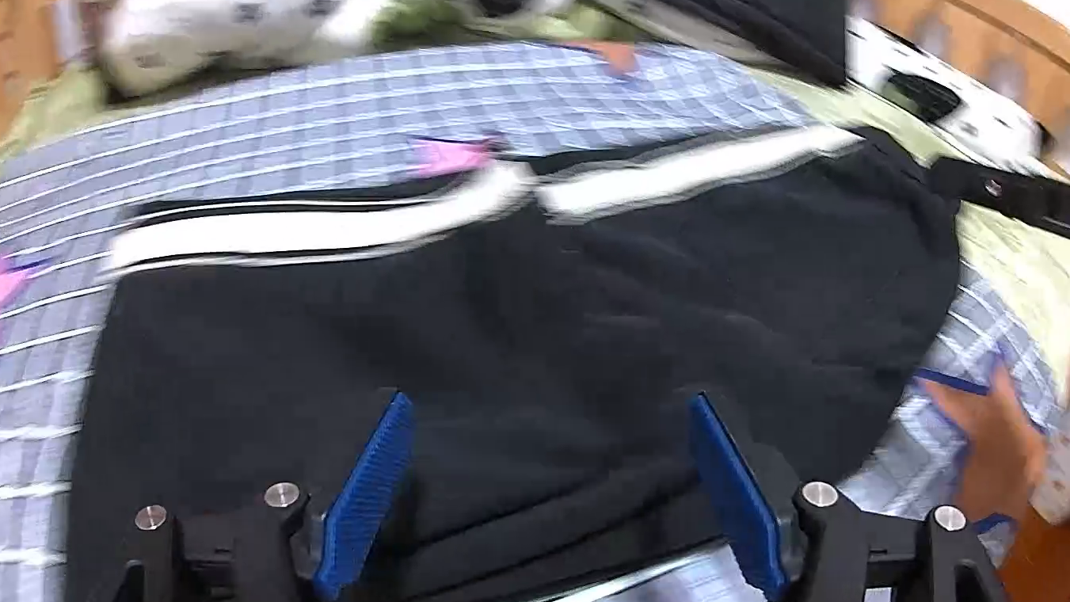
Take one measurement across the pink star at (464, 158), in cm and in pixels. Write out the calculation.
Actual span: about 5.7 cm
Edge pixels: (420, 158), (490, 158)
Span in the image = 490 - 420 = 70 px
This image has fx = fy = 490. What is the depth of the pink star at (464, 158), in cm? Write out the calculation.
Depth = focal length * actual span / span in the image = 490 * 5.7 / 70 = 39.9 cm
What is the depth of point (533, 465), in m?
0.179
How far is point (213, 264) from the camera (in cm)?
21.9
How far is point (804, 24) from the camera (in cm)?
68.2
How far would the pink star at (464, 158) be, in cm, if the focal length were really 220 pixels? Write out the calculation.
Depth = focal length * actual span / span in the image = 220 * 5.7 / 70 = 17.9 cm
